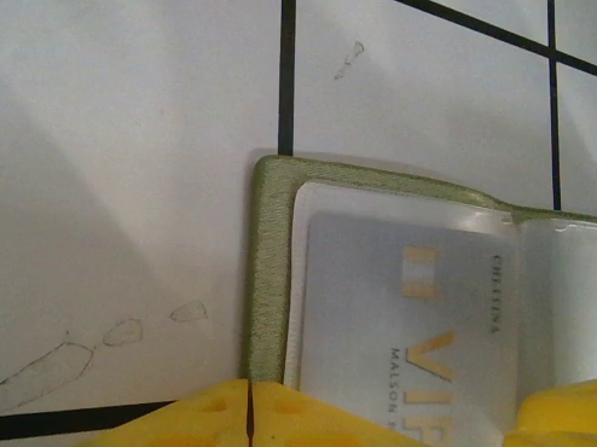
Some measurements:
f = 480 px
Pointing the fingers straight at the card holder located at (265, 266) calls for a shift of 3 millimetres to the right and 23 millimetres up.
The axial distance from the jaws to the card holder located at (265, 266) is 15 millimetres.
